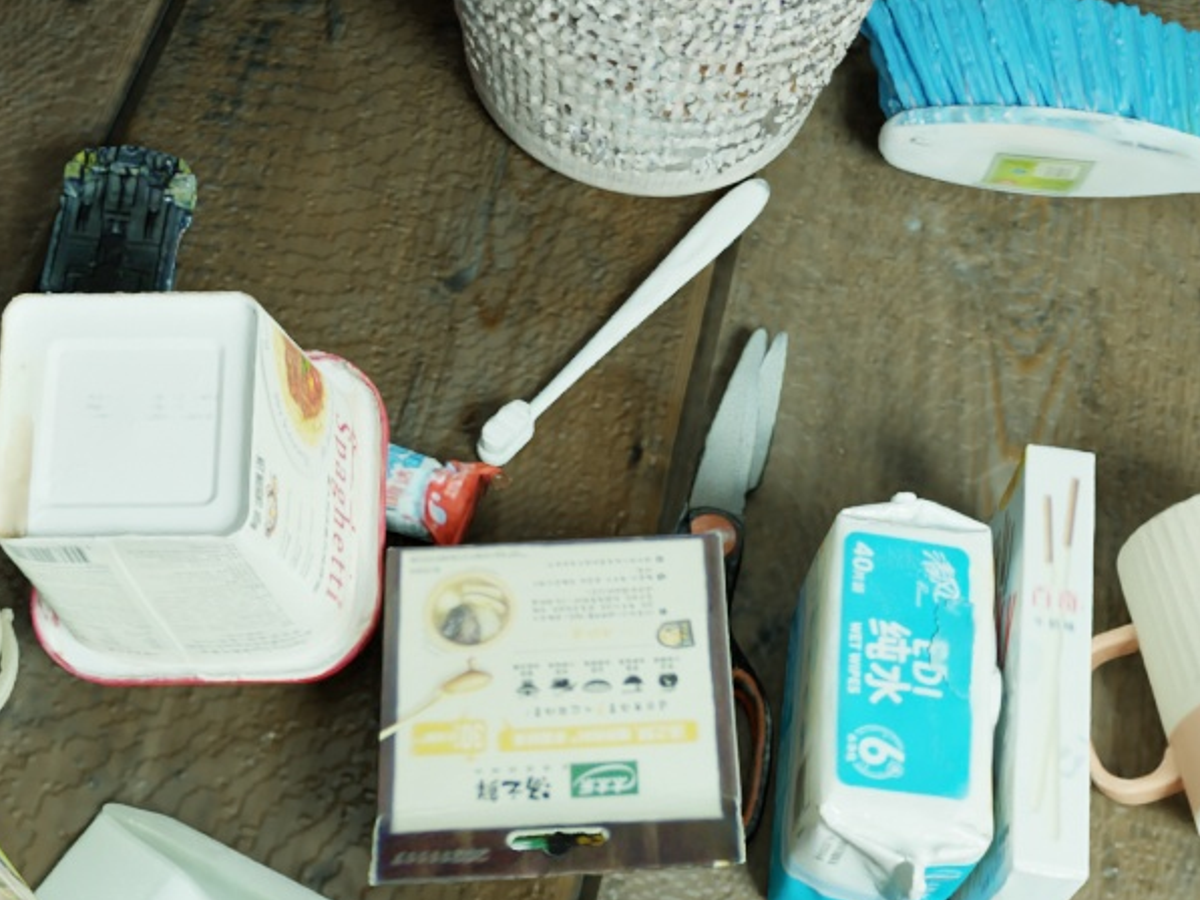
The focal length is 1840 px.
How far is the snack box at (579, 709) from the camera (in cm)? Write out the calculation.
Opposite edges: (379, 711), (736, 711)
Actual size ~ 11.5 cm
Apparent size = 736 - 379 = 357 px
Depth = focal length * actual size / apparent size = 1840 * 11.5 / 357 = 59.3 cm
